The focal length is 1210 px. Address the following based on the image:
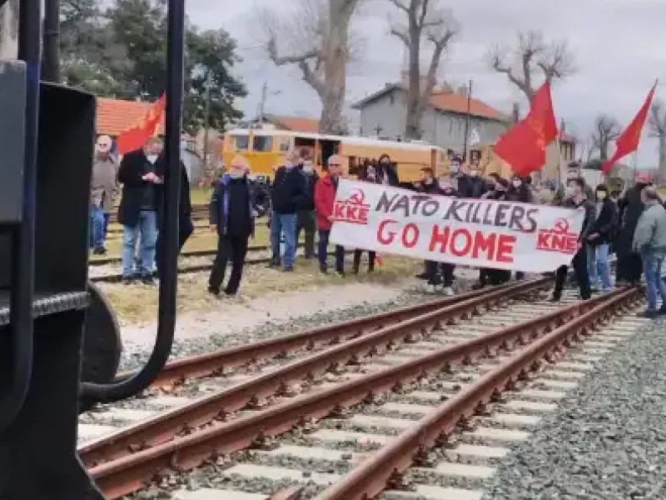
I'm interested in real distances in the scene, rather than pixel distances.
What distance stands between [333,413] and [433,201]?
10719 mm

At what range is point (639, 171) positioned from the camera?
19140 mm

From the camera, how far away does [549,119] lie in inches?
758

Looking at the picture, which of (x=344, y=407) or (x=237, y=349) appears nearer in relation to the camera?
(x=344, y=407)

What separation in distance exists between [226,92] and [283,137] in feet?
59.3

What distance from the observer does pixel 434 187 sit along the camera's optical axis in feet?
64.4

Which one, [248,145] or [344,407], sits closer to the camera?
[344,407]

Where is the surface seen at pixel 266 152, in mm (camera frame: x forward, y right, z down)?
(41728, -2273, -3335)

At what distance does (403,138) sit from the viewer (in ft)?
167

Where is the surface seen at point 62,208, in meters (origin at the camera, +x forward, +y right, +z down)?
(2.86, -0.63, -0.10)

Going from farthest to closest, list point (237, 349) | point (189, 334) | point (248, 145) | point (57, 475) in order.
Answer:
point (248, 145) > point (189, 334) > point (237, 349) > point (57, 475)

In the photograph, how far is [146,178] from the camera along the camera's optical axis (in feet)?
49.9

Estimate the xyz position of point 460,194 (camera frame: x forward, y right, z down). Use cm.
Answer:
(1969, 208, -90)

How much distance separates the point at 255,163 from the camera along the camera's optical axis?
41929mm

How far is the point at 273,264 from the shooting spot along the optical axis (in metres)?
20.7

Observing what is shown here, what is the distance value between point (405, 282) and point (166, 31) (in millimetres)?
17647

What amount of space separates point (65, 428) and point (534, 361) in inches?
355

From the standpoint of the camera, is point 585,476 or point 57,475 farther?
point 585,476

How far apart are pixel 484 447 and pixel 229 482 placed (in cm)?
205

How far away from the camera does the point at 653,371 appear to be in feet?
38.1

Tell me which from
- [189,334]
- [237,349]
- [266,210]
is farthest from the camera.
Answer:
[266,210]

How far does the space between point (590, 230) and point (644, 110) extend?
2.59 m

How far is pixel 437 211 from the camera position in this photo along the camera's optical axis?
1910 cm
